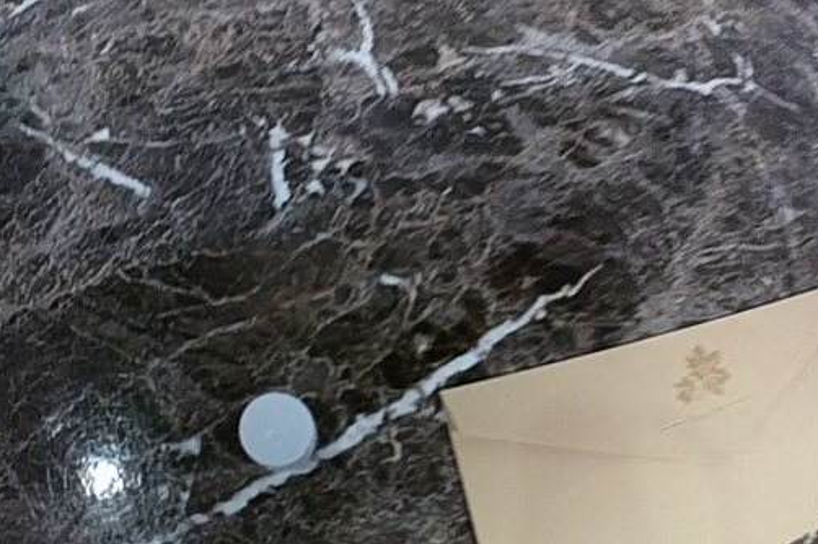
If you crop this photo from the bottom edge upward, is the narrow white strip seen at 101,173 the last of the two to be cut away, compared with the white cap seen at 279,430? Yes
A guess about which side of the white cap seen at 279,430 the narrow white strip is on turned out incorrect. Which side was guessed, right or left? Right
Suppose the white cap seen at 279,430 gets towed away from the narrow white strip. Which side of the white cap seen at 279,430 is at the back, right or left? Left
